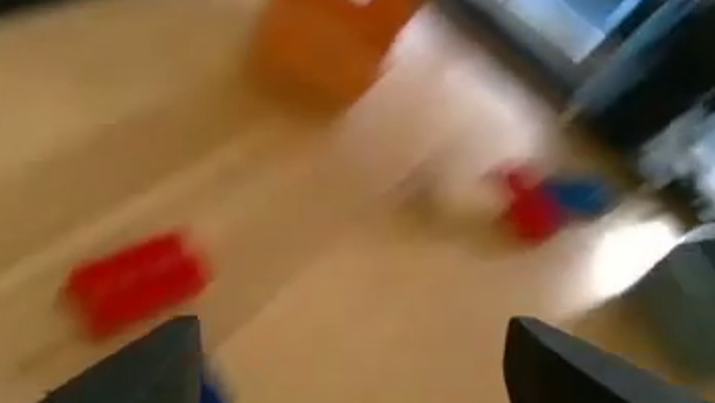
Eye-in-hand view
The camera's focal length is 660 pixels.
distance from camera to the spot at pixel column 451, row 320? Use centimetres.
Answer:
About 42.0 centimetres.
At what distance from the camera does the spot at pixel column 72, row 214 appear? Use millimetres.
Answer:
About 320 millimetres.
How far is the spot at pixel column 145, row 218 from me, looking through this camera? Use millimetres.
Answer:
About 343 millimetres.
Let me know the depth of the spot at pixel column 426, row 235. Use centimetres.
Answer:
About 45.9 centimetres.
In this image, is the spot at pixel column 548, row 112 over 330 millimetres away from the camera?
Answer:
Yes.
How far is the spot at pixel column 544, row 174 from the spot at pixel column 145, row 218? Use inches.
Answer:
About 14.6 inches.
